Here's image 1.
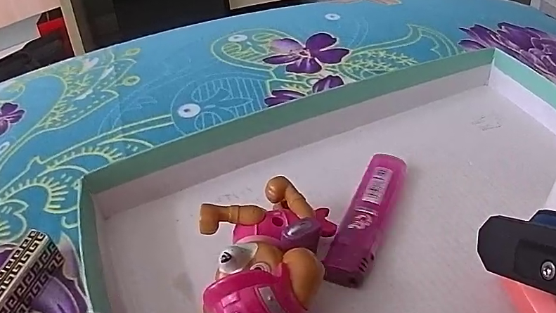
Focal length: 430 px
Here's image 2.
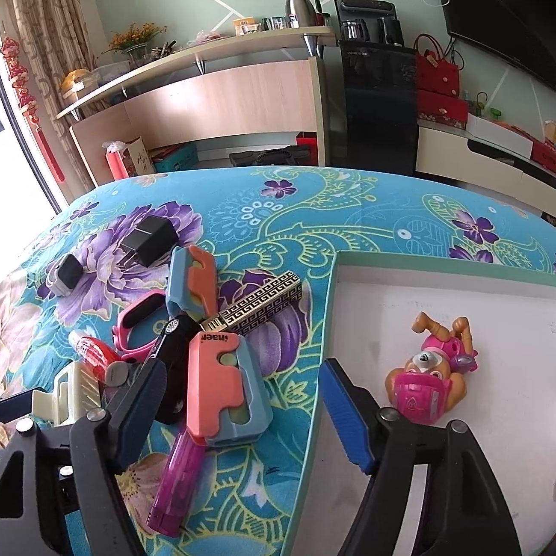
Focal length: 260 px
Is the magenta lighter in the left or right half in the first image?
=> right
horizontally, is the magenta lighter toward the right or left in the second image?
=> left
